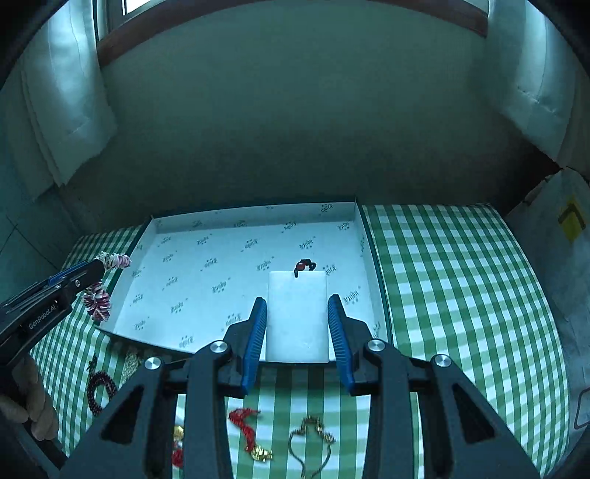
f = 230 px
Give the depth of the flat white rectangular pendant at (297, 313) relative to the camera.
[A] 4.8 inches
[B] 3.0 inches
[A]
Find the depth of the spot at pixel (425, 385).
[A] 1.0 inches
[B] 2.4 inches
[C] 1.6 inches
[B]
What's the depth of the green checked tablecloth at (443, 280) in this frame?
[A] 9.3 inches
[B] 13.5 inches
[A]
